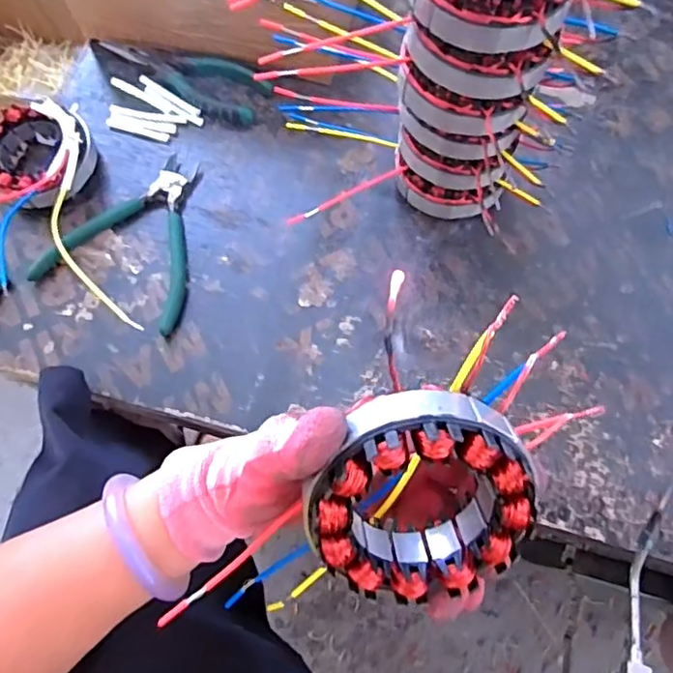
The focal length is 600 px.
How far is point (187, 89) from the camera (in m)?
0.528
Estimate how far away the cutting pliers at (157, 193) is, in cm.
46.6
